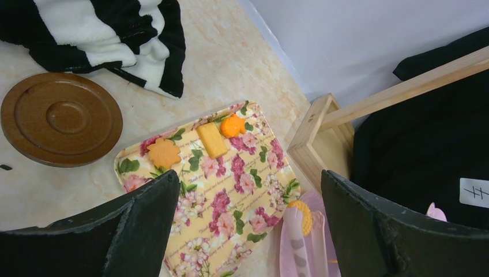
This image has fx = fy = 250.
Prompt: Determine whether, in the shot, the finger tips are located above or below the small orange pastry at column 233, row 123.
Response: below

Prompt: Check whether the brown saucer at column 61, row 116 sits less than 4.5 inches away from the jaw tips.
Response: no

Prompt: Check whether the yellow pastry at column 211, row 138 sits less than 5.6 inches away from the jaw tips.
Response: no

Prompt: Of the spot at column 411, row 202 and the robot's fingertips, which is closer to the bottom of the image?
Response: the spot at column 411, row 202

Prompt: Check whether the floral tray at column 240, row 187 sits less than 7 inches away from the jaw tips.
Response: no

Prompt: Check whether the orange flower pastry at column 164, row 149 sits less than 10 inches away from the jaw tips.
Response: yes

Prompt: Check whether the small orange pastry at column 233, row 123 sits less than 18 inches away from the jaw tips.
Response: yes

